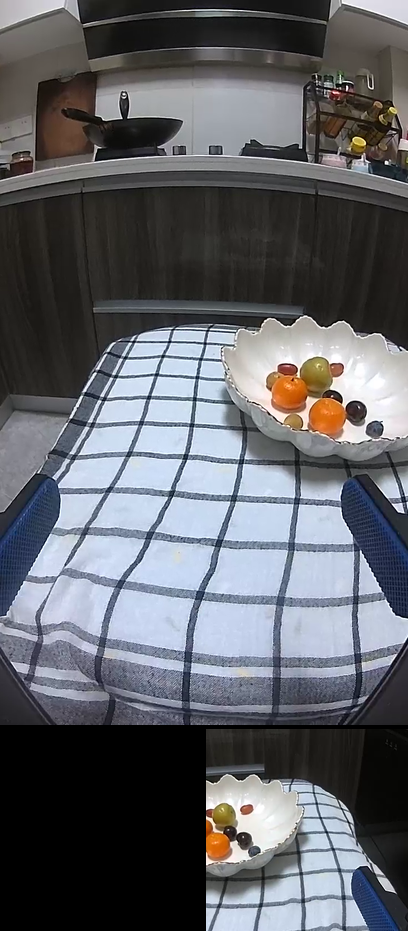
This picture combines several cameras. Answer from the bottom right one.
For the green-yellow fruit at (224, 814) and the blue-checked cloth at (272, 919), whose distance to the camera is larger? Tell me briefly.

The green-yellow fruit is deeper.

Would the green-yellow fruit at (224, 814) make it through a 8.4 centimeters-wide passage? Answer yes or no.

Yes.

